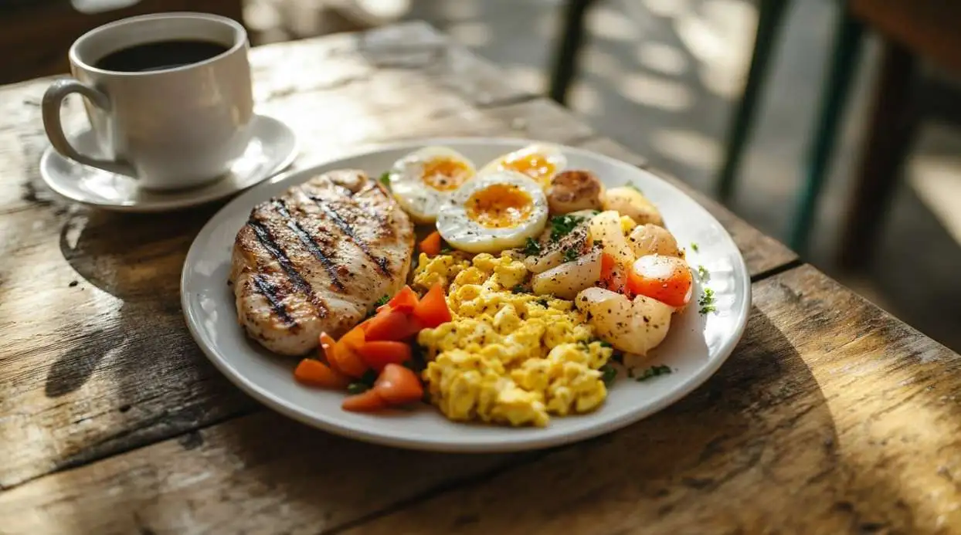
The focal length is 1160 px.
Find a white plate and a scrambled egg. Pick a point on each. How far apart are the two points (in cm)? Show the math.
White plate: pixel (426, 423), depth ≈ 49.9 cm
Scrambled egg: pixel (507, 346), depth ≈ 52.6 cm
Offset in the image plane ≈ 4.7 cm
Depth offset = 52.6 - 49.9 = 2.7 cm
Distance = √(offset in the image plane² + depth offset²) = √(4.7² + 2.7²) = 5.4 cm
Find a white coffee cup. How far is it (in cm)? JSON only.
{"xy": [160, 101], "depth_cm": 63.0}
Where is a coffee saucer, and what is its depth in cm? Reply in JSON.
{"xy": [140, 200], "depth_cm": 66.0}
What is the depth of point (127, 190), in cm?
67.3
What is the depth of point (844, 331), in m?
0.581
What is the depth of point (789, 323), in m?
0.588
